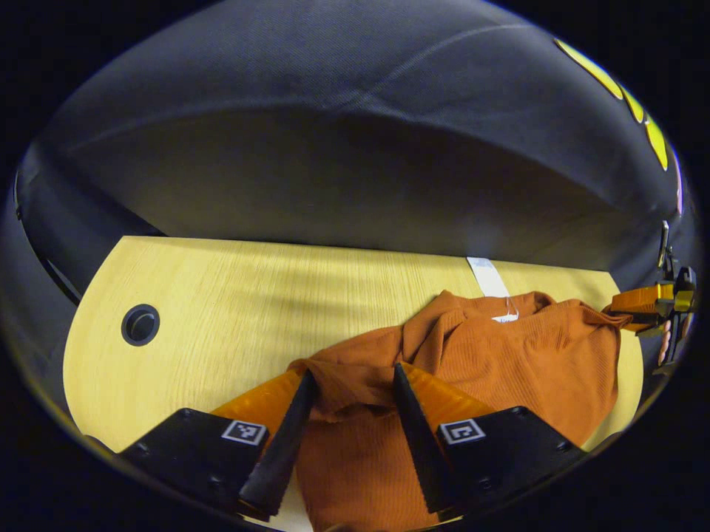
### Straight-line distance, the light wooden table at x=221, y=309 to the spot at pixel x=366, y=296? Give it in mm. Leave out the unit.
146

### is the spot at pixel x=495, y=423 more distant from the lens than the rust-orange ribbed garment at x=523, y=361
Reply YES or NO.
NO.

### I want to know how far the spot at pixel x=366, y=296 is from the camera. Give it in mm. Leave out the unit.
236

### What's the depth to the light wooden table at x=221, y=309? Give it in mm. Leave out the unit.
200

